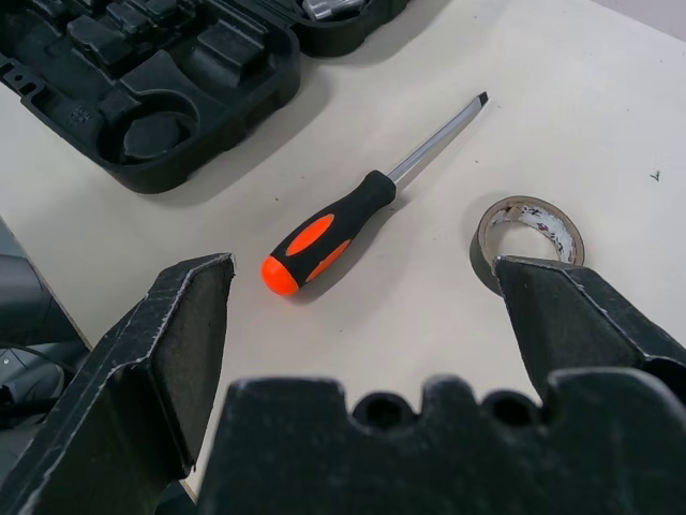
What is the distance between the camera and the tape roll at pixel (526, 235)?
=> 21.2 centimeters.
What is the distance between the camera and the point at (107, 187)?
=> 24.9 centimeters.
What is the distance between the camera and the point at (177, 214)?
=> 23.7 centimeters.
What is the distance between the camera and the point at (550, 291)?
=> 7.9 centimeters.
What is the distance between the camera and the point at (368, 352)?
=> 19.7 centimeters.
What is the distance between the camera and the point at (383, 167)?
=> 24.3 centimeters.
